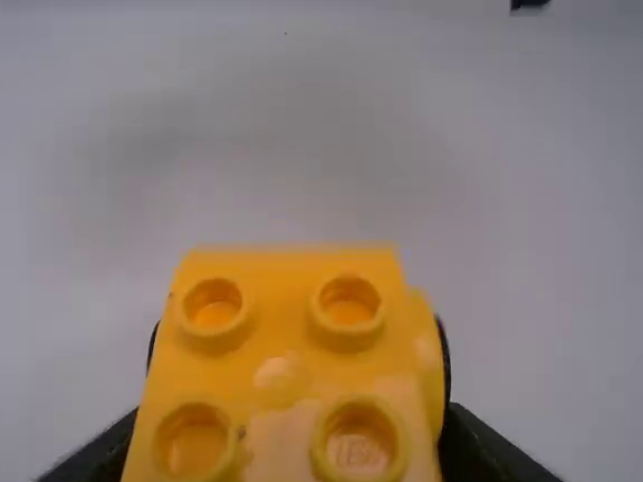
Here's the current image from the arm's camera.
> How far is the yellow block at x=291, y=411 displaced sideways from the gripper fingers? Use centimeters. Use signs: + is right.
-0.1
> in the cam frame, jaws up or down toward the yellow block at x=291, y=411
up
